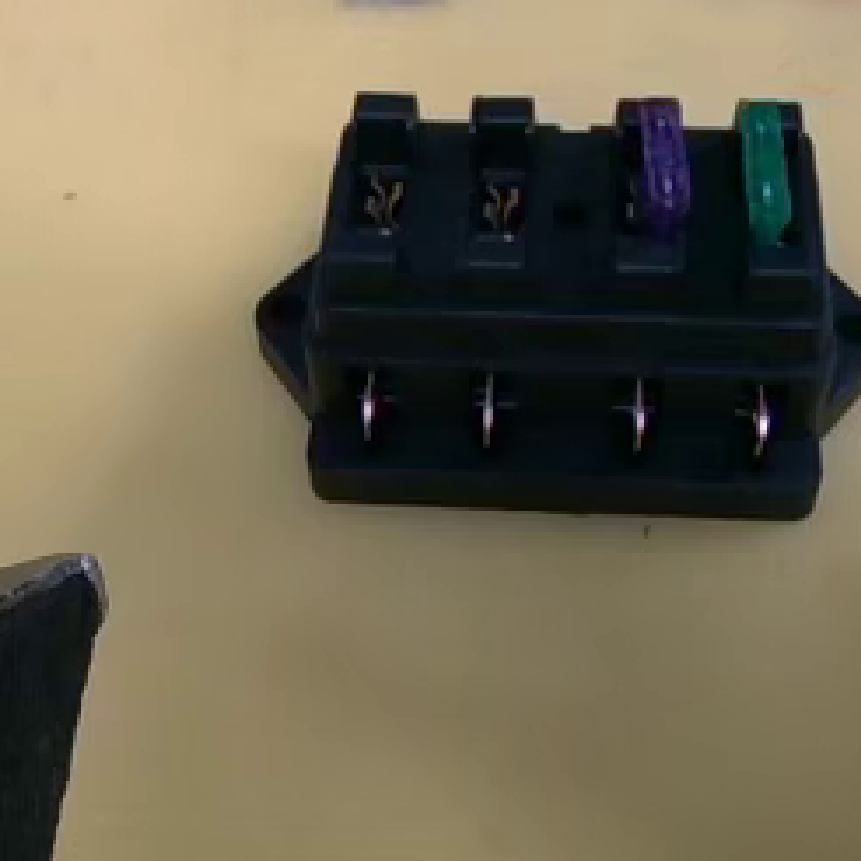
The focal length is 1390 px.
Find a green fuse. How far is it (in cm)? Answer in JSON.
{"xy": [757, 173], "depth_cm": 16.2}
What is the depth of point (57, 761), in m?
0.096
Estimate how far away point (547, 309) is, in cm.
16.1
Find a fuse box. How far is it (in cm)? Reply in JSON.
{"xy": [572, 309], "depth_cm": 16.1}
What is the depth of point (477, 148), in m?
0.175
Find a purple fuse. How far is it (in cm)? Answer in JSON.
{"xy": [652, 173], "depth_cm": 16.1}
